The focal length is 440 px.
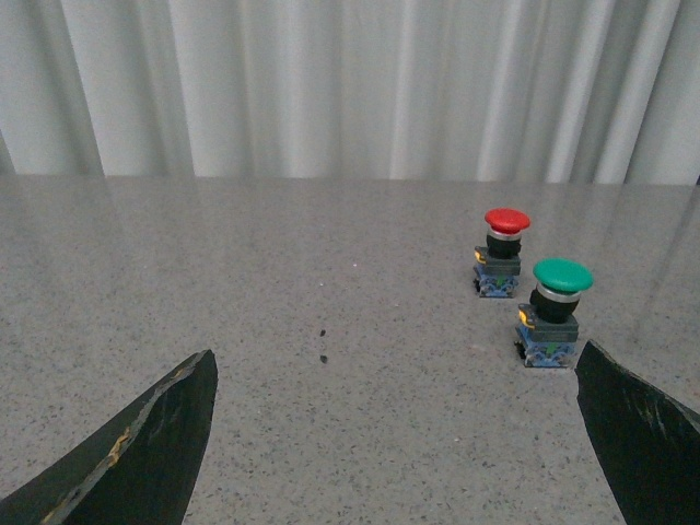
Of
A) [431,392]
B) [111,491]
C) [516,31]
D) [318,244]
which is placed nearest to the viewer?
[111,491]

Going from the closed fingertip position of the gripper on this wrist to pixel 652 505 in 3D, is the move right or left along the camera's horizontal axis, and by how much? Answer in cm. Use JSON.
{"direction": "right", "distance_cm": 4.6}

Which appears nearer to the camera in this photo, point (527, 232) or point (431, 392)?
point (431, 392)

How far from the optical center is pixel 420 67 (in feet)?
2.036

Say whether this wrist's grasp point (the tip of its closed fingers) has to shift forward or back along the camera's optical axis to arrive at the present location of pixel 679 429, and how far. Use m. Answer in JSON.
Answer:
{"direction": "back", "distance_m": 0.029}

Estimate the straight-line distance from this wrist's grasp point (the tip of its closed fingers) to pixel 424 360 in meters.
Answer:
0.233

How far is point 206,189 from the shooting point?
652 mm

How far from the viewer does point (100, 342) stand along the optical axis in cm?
34.0

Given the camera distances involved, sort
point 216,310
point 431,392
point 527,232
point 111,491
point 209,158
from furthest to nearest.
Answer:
point 209,158 → point 527,232 → point 216,310 → point 431,392 → point 111,491

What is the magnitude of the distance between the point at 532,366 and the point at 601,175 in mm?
518

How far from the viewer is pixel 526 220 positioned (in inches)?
14.45

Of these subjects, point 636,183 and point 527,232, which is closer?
point 527,232

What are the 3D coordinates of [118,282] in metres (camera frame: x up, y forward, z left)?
(-0.013, 0.418, 0.222)

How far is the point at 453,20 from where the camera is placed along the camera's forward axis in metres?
0.603

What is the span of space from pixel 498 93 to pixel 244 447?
0.593 m

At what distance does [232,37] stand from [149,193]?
25.4cm

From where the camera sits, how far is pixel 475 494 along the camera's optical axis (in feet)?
0.762

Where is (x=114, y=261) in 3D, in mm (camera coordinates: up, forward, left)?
(7, 455, 246)

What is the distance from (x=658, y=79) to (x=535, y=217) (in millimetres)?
303

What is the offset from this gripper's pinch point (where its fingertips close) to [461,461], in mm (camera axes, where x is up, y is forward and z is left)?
(-89, 148, -55)

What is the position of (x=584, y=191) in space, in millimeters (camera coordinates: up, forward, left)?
(116, 655, -355)

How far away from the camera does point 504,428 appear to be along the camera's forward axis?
0.271 metres

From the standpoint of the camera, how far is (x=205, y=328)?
35.7cm

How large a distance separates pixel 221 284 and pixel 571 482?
1.047ft

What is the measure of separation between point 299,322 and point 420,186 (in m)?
0.382

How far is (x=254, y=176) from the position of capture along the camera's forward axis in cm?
71.8
